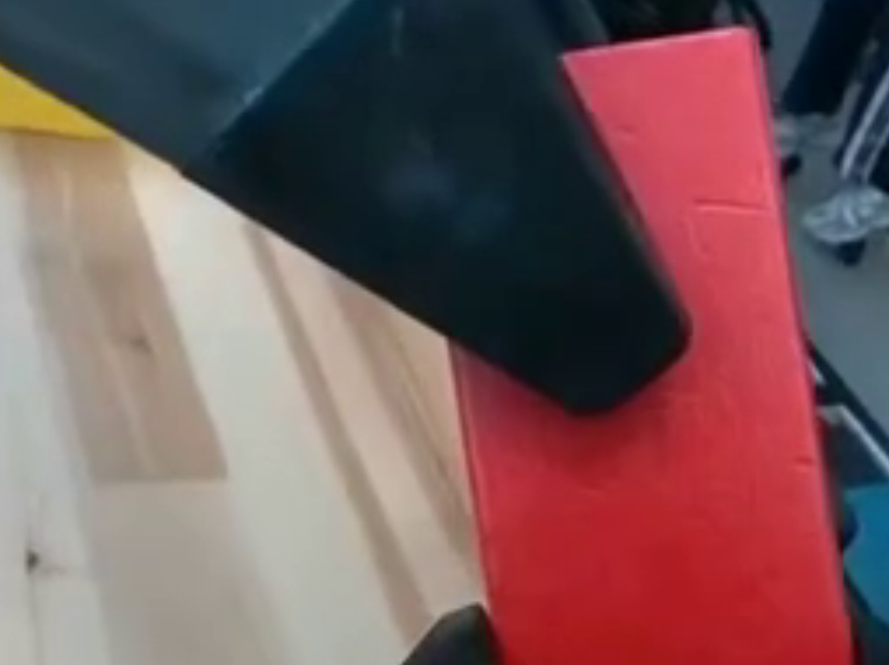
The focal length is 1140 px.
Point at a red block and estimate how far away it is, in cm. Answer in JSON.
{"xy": [652, 502], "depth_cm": 9.3}
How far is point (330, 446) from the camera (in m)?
0.352
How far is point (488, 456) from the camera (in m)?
0.094
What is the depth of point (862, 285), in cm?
263.6
